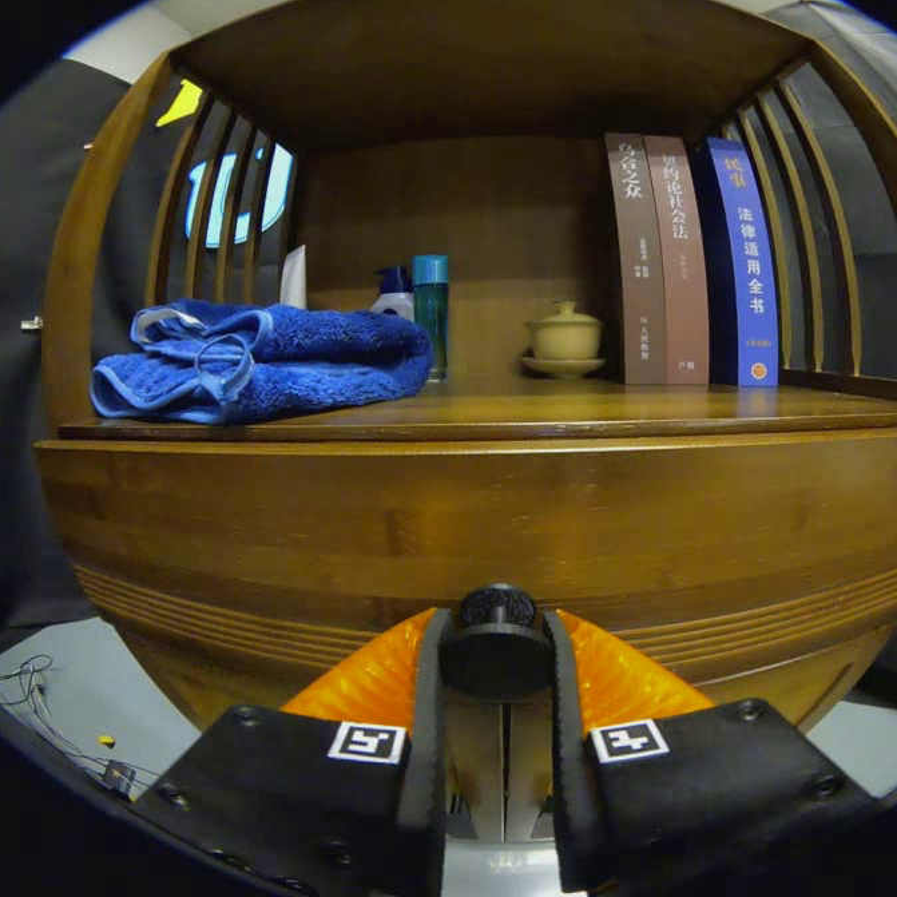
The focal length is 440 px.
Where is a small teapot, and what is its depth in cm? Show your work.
Location: (564, 333)
Edges: (530, 330), (600, 330)
Size in pixels = 600 - 530 = 70 px
True size ≈ 6.7 cm
Depth = focal length × true size / size in pixels = 440 × 6.7 / 70 = 42.1 cm
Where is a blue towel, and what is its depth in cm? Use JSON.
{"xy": [243, 377], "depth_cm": 15.2}
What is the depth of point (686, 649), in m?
0.148
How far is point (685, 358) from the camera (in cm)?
33.3
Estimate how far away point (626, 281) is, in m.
0.324
